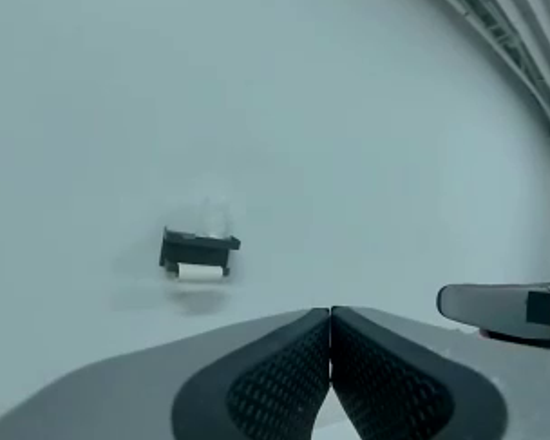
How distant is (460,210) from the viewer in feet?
4.072

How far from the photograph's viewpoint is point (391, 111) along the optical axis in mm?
975

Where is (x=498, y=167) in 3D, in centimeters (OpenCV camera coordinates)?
(152.7, -31.0, 146.2)

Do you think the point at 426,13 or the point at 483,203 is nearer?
the point at 426,13

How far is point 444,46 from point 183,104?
4.680ft

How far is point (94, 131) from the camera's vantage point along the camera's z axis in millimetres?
595

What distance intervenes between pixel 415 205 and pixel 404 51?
28.37 inches

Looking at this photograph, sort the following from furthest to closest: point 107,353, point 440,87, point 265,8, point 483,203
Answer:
1. point 483,203
2. point 440,87
3. point 265,8
4. point 107,353

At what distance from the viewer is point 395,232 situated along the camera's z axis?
1028 millimetres

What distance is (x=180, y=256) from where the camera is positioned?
705mm

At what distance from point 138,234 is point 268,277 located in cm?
37.1

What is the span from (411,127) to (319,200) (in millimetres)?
580

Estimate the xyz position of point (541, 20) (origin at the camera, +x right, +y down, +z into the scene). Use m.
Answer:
(1.582, -1.159, 0.864)

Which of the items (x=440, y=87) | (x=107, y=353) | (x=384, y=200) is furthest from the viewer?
(x=440, y=87)

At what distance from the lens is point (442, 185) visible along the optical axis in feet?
3.794

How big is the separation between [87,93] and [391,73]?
1.077 m

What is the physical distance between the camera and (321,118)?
842 mm

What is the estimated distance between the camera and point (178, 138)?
678 mm

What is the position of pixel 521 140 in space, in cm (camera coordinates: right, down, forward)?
(213.8, -62.1, 170.3)

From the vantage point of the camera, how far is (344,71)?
86.5cm

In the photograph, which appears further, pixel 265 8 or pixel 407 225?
pixel 407 225

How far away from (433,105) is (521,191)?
1475 millimetres

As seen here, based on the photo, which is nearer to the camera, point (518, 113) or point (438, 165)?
point (438, 165)
